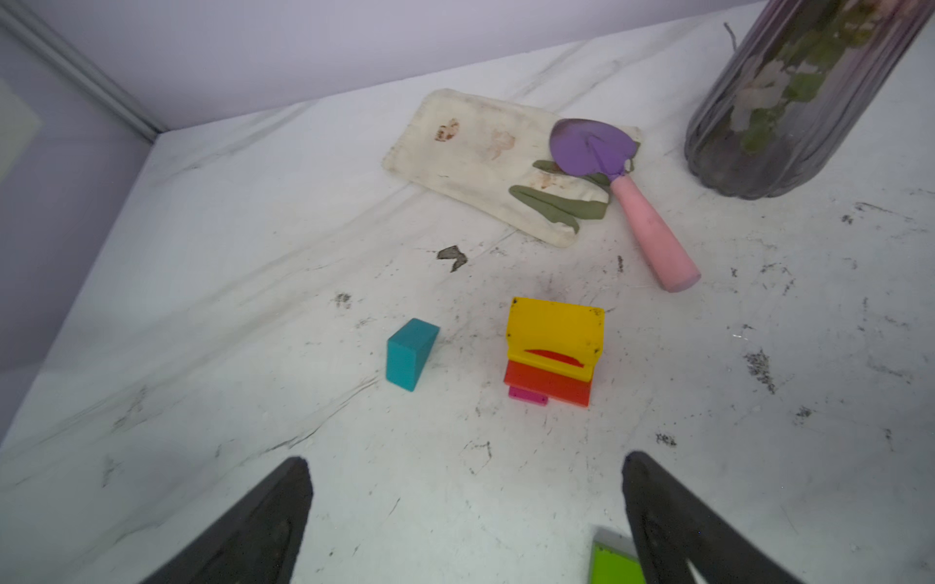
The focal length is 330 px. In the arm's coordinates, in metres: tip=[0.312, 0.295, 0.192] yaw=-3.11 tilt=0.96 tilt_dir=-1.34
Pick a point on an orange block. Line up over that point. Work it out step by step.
Orange block: pixel (527, 378)
Where the gripper would land: (523, 461)
Offset right in the image ≈ 0.012 m
Offset up in the image ≈ 0.051 m
Image right, in the arm's axes = (cos(yaw), sin(yaw)) = (cos(-3.11), sin(-3.11)) = (-1.000, -0.032)
Image up, in the arm's axes = (-sin(yaw), cos(yaw)) = (0.032, -1.000)
Move = offset right × image right + offset up × image up = 0.012 × (-1.000, -0.032) + 0.051 × (0.032, -1.000) = (-0.010, -0.051) m
Target = tip + move = (0.312, 0.295) + (-0.010, -0.051) = (0.302, 0.244) m
Length of the move = √((-0.010)² + (-0.051)²) = 0.052 m
Lined up already (within 0.02 m)? 0.052 ≥ 0.02, so no
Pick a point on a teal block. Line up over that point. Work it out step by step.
Teal block: pixel (410, 343)
Where the gripper would land: (523, 461)
Offset right in the image ≈ -0.082 m
Offset up in the image ≈ 0.084 m
Image right, in the arm's axes = (cos(yaw), sin(yaw)) = (cos(-3.11), sin(-3.11)) = (-1.000, -0.032)
Image up, in the arm's axes = (-sin(yaw), cos(yaw)) = (0.032, -1.000)
Move = offset right × image right + offset up × image up = -0.082 × (-1.000, -0.032) + 0.084 × (0.032, -1.000) = (0.085, -0.081) m
Target = tip + move = (0.312, 0.295) + (0.085, -0.081) = (0.397, 0.214) m
Length of the move = √(0.085² + (-0.081)²) = 0.117 m
Lined up already (within 0.02 m)? 0.117 ≥ 0.02, so no
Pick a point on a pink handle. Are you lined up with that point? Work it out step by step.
Pink handle: pixel (670, 262)
Where the gripper would land: (523, 461)
Offset right in the image ≈ 0.128 m
Offset up in the image ≈ 0.128 m
Image right, in the arm's axes = (cos(yaw), sin(yaw)) = (cos(-3.11), sin(-3.11)) = (-1.000, -0.032)
Image up, in the arm's axes = (-sin(yaw), cos(yaw)) = (0.032, -1.000)
Move = offset right × image right + offset up × image up = 0.128 × (-1.000, -0.032) + 0.128 × (0.032, -1.000) = (-0.124, -0.132) m
Target = tip + move = (0.312, 0.295) + (-0.124, -0.132) = (0.188, 0.163) m
Length of the move = √((-0.124)² + (-0.132)²) = 0.181 m
Lined up (within 0.02 m)? 0.181 ≥ 0.02, so no
